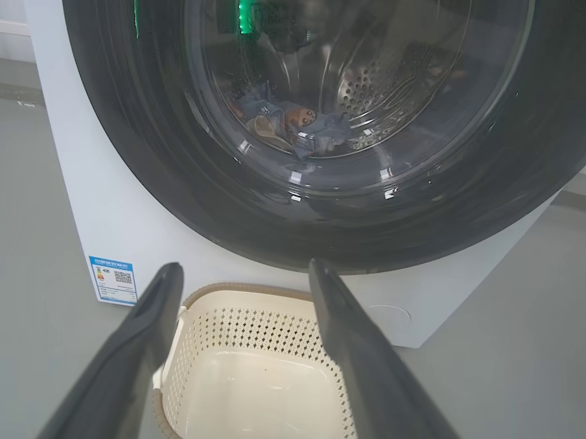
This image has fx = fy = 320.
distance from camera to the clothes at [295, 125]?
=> Around 38.0 cm.
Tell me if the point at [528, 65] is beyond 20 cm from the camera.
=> Yep.
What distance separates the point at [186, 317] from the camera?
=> Around 40.4 cm.
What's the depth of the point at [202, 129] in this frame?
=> Around 30.8 cm.
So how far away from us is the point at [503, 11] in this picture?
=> Around 26.4 cm.
